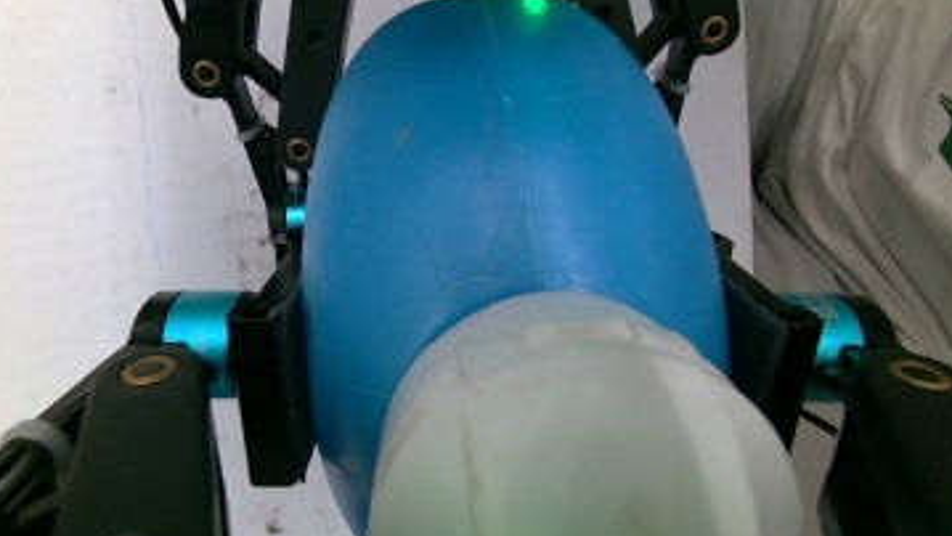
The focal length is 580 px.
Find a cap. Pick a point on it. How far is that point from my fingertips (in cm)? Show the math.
Where the fingertips would meet: pixel (494, 287), depth: about 11.4 cm
Cap: pixel (587, 449), depth: about 5.1 cm
Ahead = object depth - fingertip depth = 5.1 - 11.4 = -6.3 cm
Right of the fingertips: about 0.3 cm
Down from the fingertips: about 1.0 cm
Distance = sqrt(ahead^2 + right^2 + down^2) = sqrt((-6.3)^2 + 0.3^2 + 1.0^2) = 6.4 cm
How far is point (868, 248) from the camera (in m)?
0.39
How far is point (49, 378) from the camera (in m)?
0.28
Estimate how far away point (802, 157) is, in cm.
41.5
